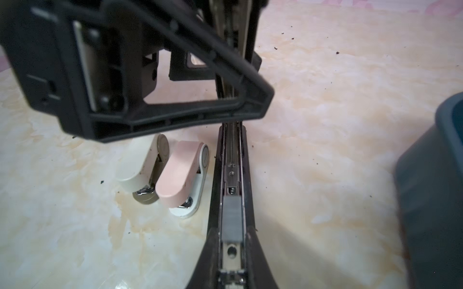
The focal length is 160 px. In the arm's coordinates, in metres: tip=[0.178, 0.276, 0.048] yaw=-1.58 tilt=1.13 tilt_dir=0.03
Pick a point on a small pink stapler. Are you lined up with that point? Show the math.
Small pink stapler: at (180, 181)
Where the gripper would land, going straight down: (228, 237)
Gap right in the picture ≈ -0.036 m
Gap up in the picture ≈ 0.038 m
Picture right, in the arm's axes = (cos(yaw), sin(yaw)) = (cos(-1.58), sin(-1.58)) = (-0.009, -1.000)
Picture up, in the arm's axes = (-sin(yaw), cos(yaw)) = (1.000, -0.009)
Move = gap right × picture right + gap up × picture up = -0.036 × (-0.009, -1.000) + 0.038 × (1.000, -0.009) = (0.038, 0.036) m
Goal = tip + move = (0.178, 0.276) + (0.038, 0.036) = (0.216, 0.312) m
Length of the move = √(0.038² + 0.036²) = 0.052 m
Lined up (within 0.02 m)? 0.052 ≥ 0.02, so no
